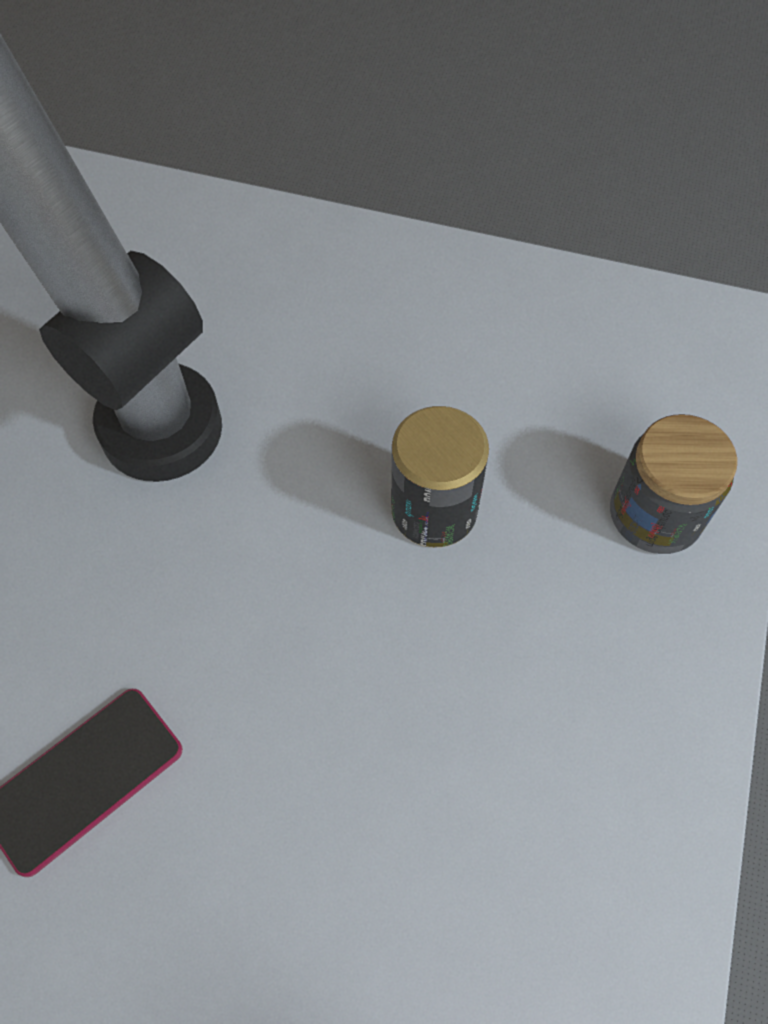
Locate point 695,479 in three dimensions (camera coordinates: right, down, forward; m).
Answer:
(0.234, -0.024, 0.719)

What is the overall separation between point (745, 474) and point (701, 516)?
0.416 ft

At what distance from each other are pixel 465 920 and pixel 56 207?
0.557m

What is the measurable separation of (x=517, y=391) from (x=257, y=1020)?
0.549 metres

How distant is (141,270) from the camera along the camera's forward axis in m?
0.706

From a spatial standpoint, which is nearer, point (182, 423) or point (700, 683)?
point (700, 683)

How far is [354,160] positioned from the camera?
84.04 inches

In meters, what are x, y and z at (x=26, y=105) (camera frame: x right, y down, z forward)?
(-0.218, -0.248, 0.586)

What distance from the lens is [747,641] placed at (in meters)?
0.767

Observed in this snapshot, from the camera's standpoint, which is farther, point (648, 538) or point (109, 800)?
point (648, 538)

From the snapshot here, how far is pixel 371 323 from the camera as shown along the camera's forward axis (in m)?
0.914

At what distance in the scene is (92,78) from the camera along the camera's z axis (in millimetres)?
2260

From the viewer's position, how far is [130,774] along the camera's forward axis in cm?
71.3

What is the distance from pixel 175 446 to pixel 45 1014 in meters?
0.430

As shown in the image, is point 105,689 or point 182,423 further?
point 182,423

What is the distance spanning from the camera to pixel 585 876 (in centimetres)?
68.7

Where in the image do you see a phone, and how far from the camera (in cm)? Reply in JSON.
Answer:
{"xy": [83, 780], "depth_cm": 71.1}

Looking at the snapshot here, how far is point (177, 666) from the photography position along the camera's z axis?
0.759 m

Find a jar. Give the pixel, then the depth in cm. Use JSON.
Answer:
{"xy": [673, 483], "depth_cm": 71.8}
